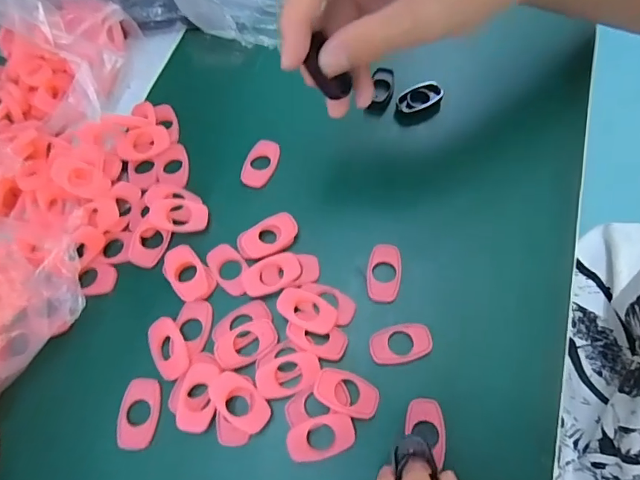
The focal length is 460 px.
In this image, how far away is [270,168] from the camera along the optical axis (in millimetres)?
291

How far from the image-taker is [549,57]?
0.32 metres

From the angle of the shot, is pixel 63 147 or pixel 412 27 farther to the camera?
pixel 63 147

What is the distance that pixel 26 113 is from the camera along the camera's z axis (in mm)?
320

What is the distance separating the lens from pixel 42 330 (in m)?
0.25

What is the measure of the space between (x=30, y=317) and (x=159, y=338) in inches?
2.82

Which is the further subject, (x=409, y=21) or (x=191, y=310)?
(x=191, y=310)

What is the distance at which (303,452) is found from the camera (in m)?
0.22

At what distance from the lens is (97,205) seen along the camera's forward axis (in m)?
0.27

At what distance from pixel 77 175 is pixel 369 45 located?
189 mm

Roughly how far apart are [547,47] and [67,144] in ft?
1.08

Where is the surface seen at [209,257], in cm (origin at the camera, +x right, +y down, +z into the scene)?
(-6.3, 1.0, 26.5)

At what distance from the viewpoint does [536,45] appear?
1.041 ft

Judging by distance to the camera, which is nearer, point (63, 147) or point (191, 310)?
point (191, 310)

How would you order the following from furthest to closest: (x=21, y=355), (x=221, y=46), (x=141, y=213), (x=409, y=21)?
(x=221, y=46) → (x=141, y=213) → (x=21, y=355) → (x=409, y=21)

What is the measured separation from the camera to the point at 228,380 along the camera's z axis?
0.752ft

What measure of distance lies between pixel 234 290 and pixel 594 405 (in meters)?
0.29

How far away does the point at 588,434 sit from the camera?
0.34m

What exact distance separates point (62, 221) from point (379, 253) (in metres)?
0.19

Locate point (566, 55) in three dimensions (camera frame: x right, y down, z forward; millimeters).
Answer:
(176, -131, 319)

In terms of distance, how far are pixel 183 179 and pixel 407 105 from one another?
0.505 feet

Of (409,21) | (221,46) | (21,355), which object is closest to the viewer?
(409,21)

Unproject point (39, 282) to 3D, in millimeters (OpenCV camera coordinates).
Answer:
(-154, 24, 259)
